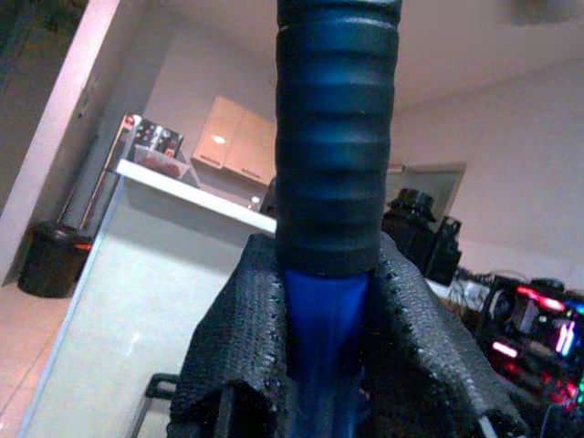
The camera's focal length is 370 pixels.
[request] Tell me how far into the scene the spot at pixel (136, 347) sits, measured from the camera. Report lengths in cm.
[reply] 108.7 cm
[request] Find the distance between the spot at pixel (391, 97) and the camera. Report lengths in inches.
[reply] 2.7 in
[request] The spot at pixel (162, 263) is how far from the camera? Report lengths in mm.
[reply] 1085 mm
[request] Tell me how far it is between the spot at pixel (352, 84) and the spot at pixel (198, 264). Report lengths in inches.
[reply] 43.7 in
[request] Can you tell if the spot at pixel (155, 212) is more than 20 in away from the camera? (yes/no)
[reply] yes
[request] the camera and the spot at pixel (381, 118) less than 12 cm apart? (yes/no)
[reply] yes
